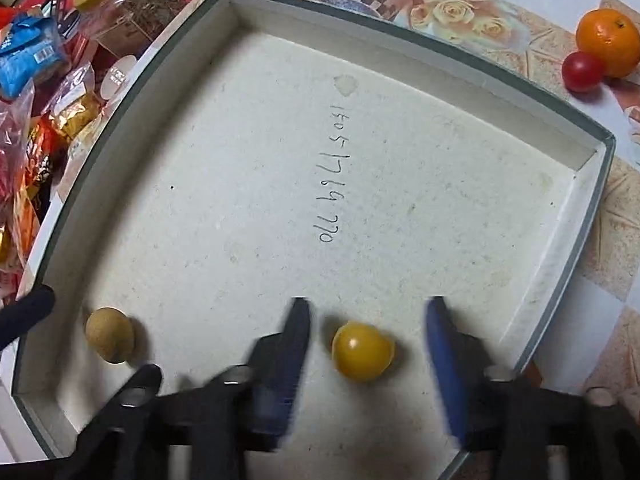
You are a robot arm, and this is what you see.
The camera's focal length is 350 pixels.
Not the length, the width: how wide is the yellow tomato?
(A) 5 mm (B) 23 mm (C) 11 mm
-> (B)
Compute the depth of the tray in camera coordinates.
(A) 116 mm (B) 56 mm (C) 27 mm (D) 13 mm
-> (A)
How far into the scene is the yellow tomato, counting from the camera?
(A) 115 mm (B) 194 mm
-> (A)
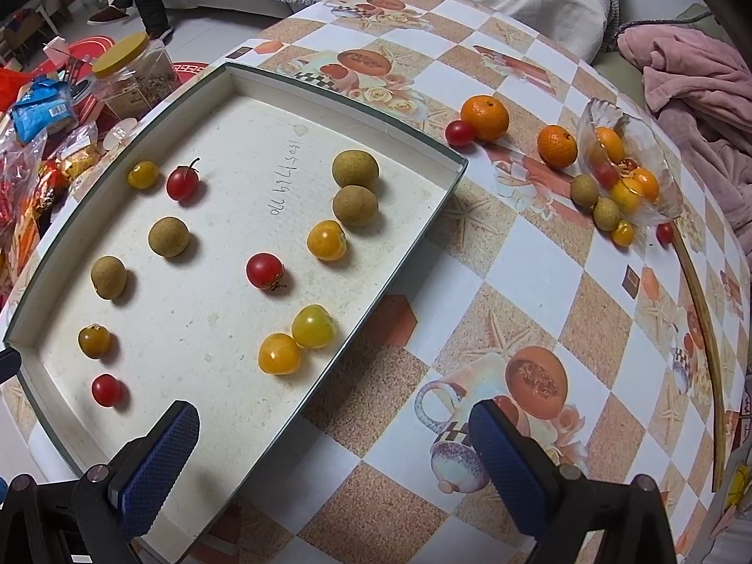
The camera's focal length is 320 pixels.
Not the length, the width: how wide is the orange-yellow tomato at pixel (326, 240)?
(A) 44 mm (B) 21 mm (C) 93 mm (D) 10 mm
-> (B)
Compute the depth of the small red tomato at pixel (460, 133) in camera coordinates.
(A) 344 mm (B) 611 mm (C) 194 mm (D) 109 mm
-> (C)
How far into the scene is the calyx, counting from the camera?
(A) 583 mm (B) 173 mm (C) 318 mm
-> (B)
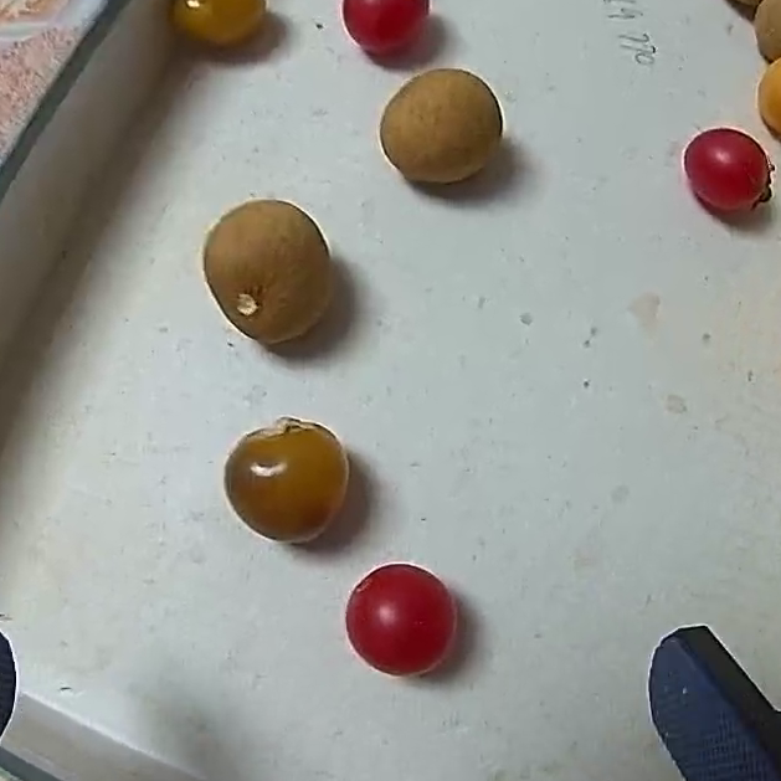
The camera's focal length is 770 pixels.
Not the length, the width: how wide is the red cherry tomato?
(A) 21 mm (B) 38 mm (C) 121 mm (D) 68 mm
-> (A)
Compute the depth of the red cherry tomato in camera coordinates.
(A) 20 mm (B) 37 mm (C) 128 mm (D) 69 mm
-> (C)
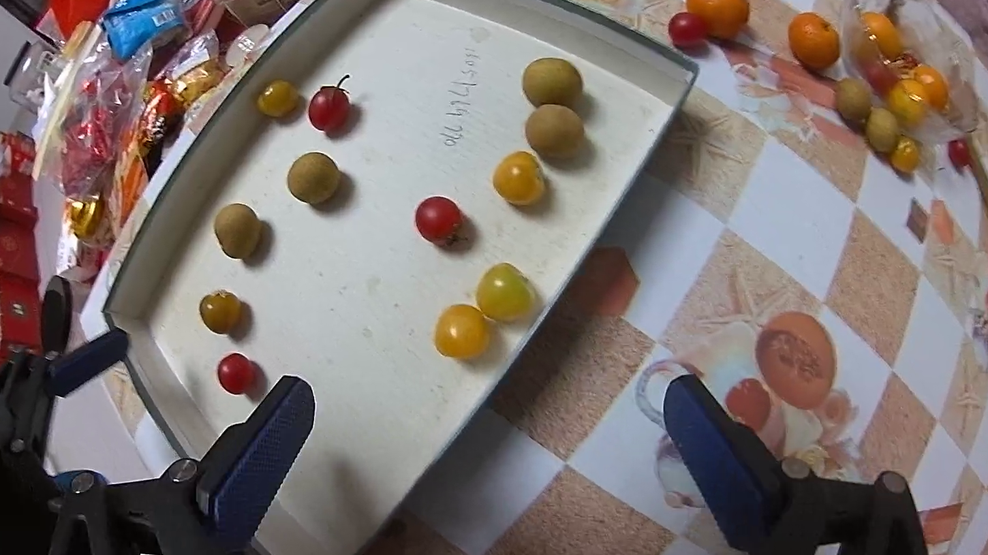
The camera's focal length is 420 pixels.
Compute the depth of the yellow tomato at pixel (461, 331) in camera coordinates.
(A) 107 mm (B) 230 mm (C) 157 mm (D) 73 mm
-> (C)
